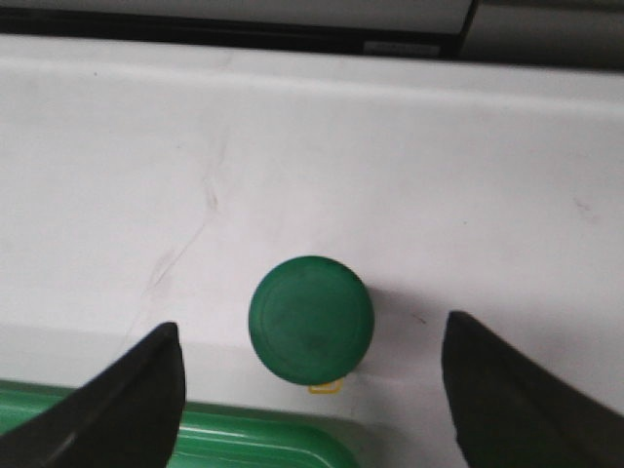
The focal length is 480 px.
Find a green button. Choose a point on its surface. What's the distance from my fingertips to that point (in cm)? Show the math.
Where the fingertips would meet: at (321, 354), depth ≈ 11.7 cm
Green button: at (310, 311), depth ≈ 14.5 cm
Forward = object depth - fingertip depth = 14.5 - 11.7 = 2.8 cm
Right of the fingertips ≈ -0.2 cm
Down from the fingertips ≈ -0.5 cm
Total distance = √(forward² + right² + down²) = √(2.8² + (-0.2)² + (-0.5)²) = 2.9 cm
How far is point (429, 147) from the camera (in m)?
0.236
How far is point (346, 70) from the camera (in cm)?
24.9
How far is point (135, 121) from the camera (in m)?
0.249
